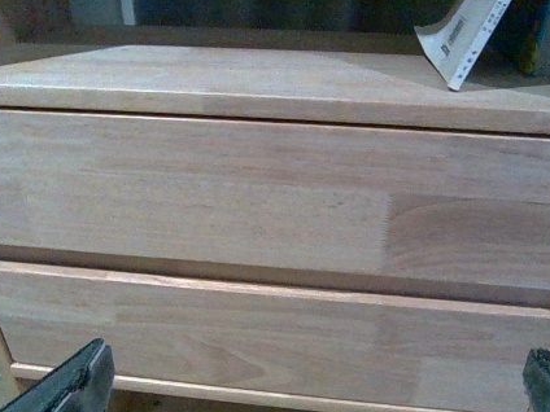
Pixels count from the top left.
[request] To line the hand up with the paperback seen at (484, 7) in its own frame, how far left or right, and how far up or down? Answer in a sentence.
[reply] It's 0.152 metres right and 0.038 metres up in the gripper's frame.
